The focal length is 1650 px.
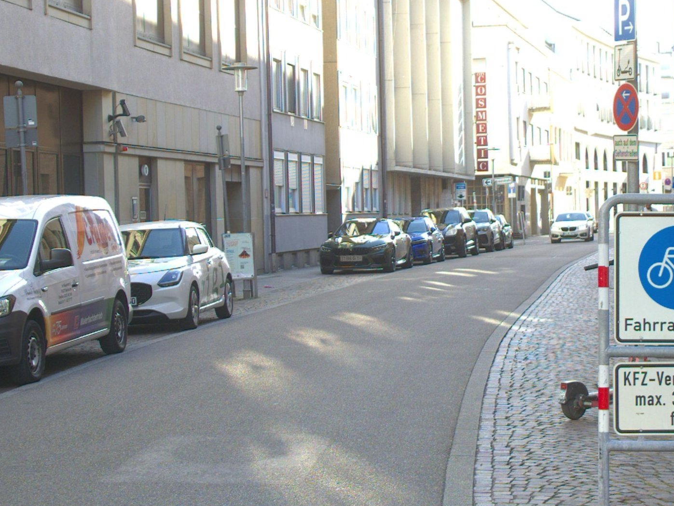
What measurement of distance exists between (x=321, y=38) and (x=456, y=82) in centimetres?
2629

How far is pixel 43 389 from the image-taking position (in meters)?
15.1

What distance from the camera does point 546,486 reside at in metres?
9.37

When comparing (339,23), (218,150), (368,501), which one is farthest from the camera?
(339,23)

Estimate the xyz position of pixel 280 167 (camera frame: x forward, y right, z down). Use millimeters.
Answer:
(42077, -1456, -2149)

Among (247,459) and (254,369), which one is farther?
(254,369)

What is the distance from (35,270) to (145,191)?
16.3 metres

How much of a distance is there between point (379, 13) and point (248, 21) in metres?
16.2

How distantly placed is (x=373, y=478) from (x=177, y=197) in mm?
24722

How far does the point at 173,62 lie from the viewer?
33994mm

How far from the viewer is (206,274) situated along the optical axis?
22.2m

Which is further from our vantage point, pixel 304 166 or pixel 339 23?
pixel 339 23

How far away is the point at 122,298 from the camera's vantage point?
18.3 m

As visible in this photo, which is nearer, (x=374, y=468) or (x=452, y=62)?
(x=374, y=468)

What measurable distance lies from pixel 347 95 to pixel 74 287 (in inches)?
1402

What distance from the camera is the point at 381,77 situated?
56154mm

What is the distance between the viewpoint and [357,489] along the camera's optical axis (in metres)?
9.25

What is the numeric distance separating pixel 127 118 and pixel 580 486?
22727 millimetres

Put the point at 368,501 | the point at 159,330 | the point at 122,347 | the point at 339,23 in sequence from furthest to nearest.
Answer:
the point at 339,23 → the point at 159,330 → the point at 122,347 → the point at 368,501

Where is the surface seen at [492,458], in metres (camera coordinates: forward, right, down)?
(10.41, 0.98, 1.28)

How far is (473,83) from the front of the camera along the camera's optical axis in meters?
76.9

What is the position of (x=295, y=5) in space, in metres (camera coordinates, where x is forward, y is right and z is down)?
(44.26, -1.12, -6.59)

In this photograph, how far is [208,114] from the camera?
36.2 metres
